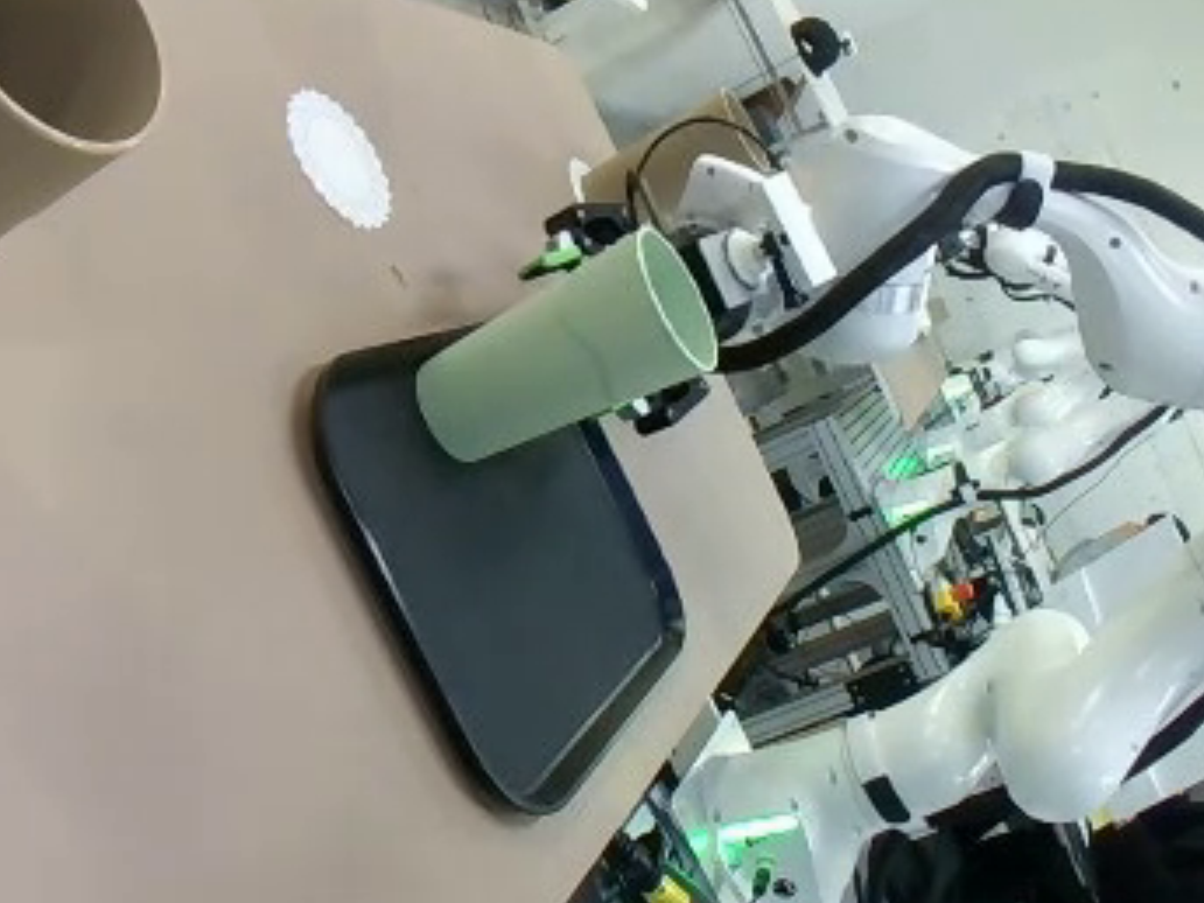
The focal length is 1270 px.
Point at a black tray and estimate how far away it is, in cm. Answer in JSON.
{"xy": [516, 565], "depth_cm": 74.0}
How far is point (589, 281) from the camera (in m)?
0.656
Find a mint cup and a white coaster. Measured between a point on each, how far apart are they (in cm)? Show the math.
Mint cup: at (617, 330), depth ≈ 64.7 cm
White coaster: at (330, 145), depth ≈ 72.7 cm
Offset across the image ≈ 22.5 cm
Depth offset = 72.7 − 64.7 = 8.0 cm
Straight-line distance = √(offset across the image² + depth offset²) = √(22.5² + 8.0²) = 23.9 cm
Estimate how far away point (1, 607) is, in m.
0.392
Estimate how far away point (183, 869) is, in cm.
42.3
